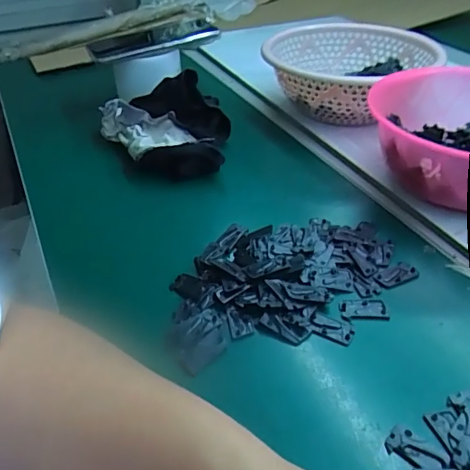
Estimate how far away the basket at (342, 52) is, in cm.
57.4
